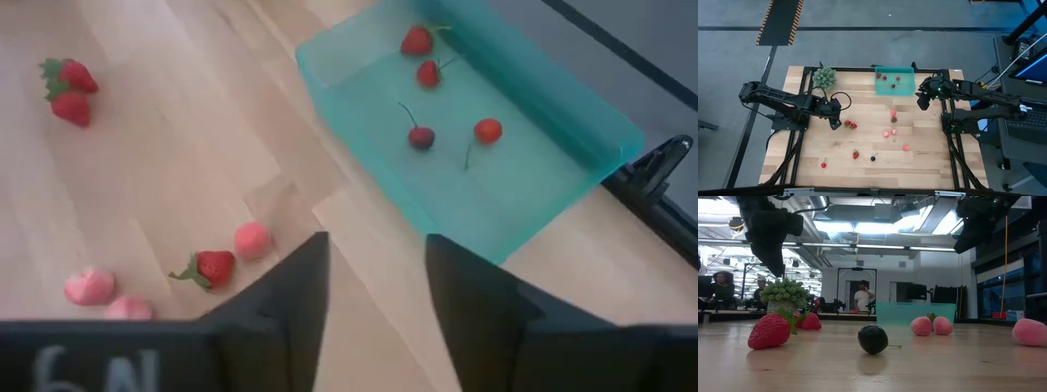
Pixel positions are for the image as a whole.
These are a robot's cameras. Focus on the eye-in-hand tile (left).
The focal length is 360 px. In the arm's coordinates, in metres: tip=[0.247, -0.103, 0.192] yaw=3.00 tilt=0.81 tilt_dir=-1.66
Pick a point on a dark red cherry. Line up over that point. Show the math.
Dark red cherry: at (422, 137)
Spot straight below the gripper: (373, 322)
Gap right in the image ~ 0.051 m
Gap up in the image ~ 0.168 m
Image right, in the arm's axes = (cos(yaw), sin(yaw)) = (cos(3.00), sin(3.00)) = (-0.990, 0.141)
Image up, in the arm's axes = (-sin(yaw), cos(yaw)) = (-0.141, -0.990)
Move = gap right * image right + gap up * image up = 0.051 * (-0.990, 0.141) + 0.168 * (-0.141, -0.990) = (-0.074, -0.159) m
New position = tip + move = (0.247, -0.103) + (-0.074, -0.159) = (0.173, -0.262) m
Length of the move = sqrt((-0.074)**2 + (-0.159)**2) = 0.175 m
Lined up before moving (within 0.02 m)? 0.175 >= 0.02, so no
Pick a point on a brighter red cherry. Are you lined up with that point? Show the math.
Brighter red cherry: at (489, 130)
Spot straight below the gripper: (373, 322)
Gap right in the image ~ 0.115 m
Gap up in the image ~ 0.174 m
Image right, in the arm's axes = (cos(yaw), sin(yaw)) = (cos(3.00), sin(3.00)) = (-0.990, 0.141)
Image up, in the arm's axes = (-sin(yaw), cos(yaw)) = (-0.141, -0.990)
Move = gap right * image right + gap up * image up = 0.115 * (-0.990, 0.141) + 0.174 * (-0.141, -0.990) = (-0.138, -0.156) m
New position = tip + move = (0.247, -0.103) + (-0.138, -0.156) = (0.109, -0.259) m
Length of the move = sqrt((-0.138)**2 + (-0.156)**2) = 0.208 m
Lined up (within 0.02 m)? 0.208 >= 0.02, so no
